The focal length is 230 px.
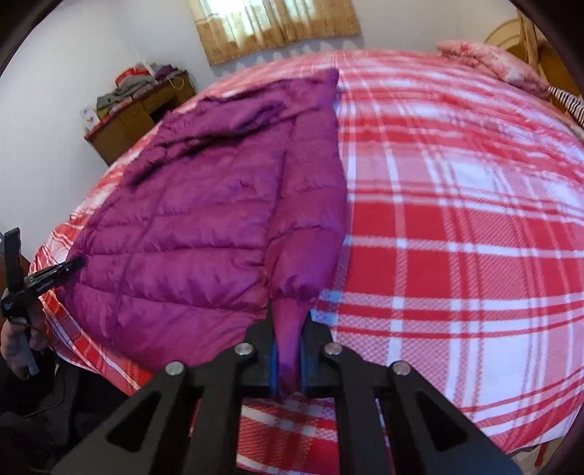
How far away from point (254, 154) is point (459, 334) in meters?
0.234

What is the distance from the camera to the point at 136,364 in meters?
0.133

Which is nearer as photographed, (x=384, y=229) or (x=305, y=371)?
(x=305, y=371)

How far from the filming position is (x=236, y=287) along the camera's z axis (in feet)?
0.444

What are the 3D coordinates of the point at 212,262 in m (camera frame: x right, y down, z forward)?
(-0.050, 0.010, 0.148)

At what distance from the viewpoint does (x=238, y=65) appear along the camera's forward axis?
1.747 metres

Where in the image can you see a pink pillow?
(492, 61)

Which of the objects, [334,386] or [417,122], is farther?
[417,122]

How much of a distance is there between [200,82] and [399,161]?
2.726 meters

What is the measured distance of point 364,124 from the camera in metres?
0.243

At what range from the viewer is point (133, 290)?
0.528ft

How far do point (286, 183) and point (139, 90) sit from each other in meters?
2.254

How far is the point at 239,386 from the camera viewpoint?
0.219 feet

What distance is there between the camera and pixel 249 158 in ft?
0.713

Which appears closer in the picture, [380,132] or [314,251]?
[314,251]

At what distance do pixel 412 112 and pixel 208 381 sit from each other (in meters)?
0.365

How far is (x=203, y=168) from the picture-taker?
234 mm

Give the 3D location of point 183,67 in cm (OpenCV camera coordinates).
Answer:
(-115.1, -204.2, 172.8)
